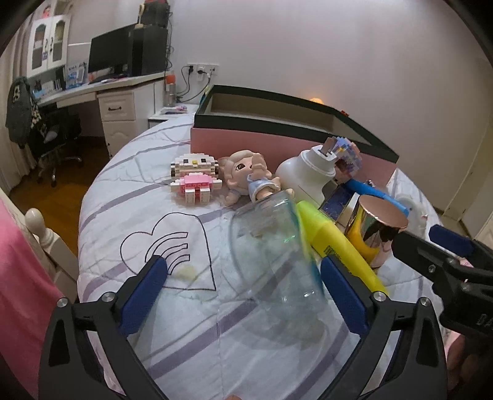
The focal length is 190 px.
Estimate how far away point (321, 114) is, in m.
0.381
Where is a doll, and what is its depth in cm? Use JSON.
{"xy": [247, 175], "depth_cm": 15.3}
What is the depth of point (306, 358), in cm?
7.3
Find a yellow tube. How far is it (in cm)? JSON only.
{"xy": [324, 236], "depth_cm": 12.2}
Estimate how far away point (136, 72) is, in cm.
87.9
